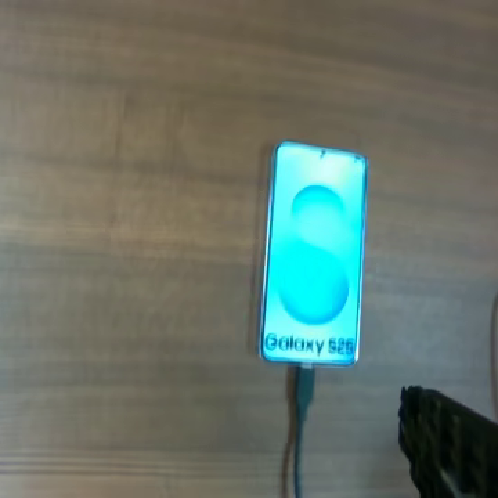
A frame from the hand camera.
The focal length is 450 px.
Q: Along whichever side is longest, how long is the phone at <311, 285>?
A: Approximately 14.7 cm.
